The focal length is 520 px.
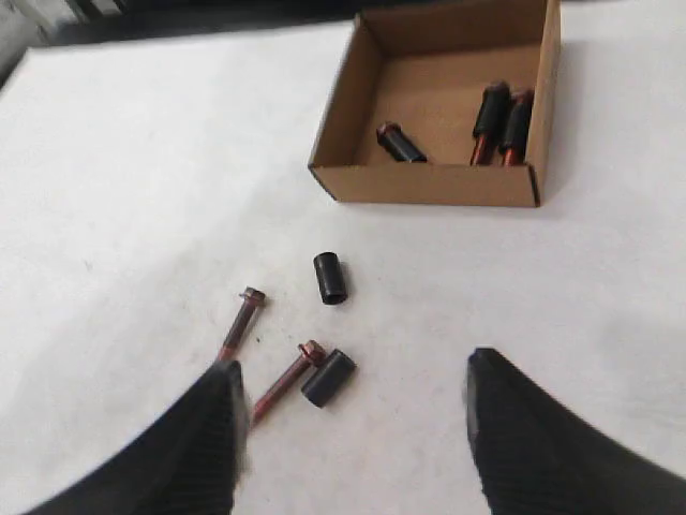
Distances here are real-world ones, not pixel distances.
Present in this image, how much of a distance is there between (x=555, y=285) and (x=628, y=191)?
0.076 m

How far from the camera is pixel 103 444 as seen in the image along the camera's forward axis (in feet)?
1.279

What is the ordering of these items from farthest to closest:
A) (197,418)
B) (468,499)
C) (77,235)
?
1. (77,235)
2. (468,499)
3. (197,418)

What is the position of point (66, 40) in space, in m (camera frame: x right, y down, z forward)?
(-0.390, -0.268, 0.731)

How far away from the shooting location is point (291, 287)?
1.286 feet

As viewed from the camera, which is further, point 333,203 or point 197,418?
point 333,203

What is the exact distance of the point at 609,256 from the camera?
0.311 metres

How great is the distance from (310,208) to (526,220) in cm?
16.7

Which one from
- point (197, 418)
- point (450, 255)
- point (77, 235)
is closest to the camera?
point (197, 418)

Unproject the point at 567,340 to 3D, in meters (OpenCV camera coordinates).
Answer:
(0.123, 0.060, 0.298)

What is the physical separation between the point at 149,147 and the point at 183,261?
157 mm

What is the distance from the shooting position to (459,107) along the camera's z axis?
0.404 metres

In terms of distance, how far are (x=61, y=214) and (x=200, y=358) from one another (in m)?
0.269

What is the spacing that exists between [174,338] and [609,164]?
0.337 m

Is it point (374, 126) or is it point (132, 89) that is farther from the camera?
point (132, 89)

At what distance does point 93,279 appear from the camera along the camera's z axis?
48.3cm

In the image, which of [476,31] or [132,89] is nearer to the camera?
[476,31]

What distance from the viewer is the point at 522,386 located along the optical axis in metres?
0.094

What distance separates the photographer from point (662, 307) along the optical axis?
0.941ft

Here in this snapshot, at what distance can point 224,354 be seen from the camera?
0.382 metres

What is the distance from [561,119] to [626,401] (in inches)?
7.58

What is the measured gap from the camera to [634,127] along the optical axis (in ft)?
1.135

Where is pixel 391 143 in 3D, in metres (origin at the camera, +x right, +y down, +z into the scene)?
(0.031, -0.068, 0.391)
